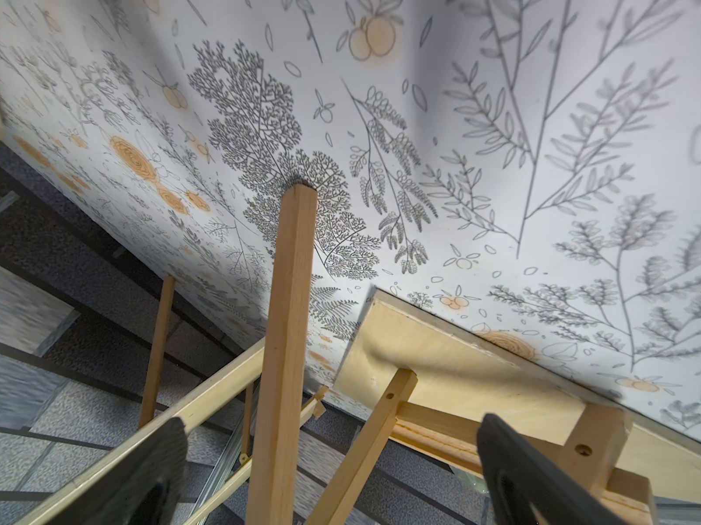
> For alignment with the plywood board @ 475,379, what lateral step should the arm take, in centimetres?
It's 12.3 centimetres to the right.
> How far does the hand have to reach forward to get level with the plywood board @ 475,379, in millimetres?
Approximately 123 millimetres.
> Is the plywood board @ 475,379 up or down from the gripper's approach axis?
The gripper should go down.
